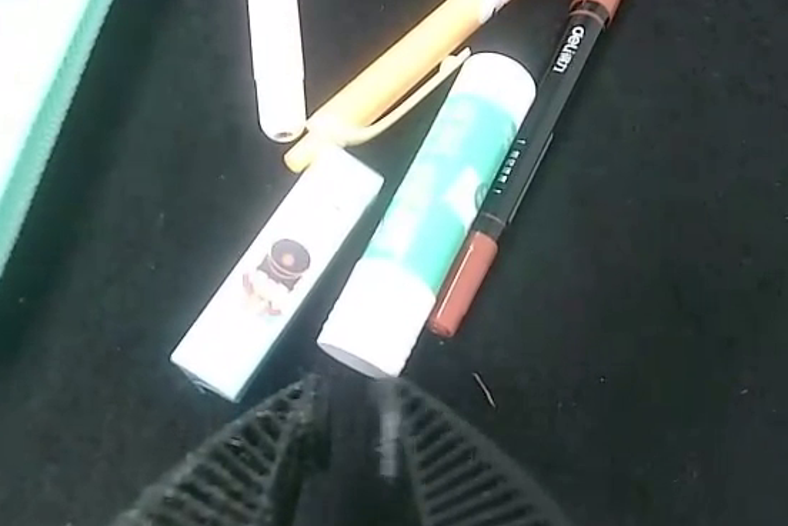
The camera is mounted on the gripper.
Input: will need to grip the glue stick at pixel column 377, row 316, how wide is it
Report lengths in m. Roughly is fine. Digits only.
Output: 0.02
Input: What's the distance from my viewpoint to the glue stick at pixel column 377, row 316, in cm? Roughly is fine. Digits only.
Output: 14
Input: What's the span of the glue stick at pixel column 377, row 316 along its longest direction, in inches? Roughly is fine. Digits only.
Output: 3
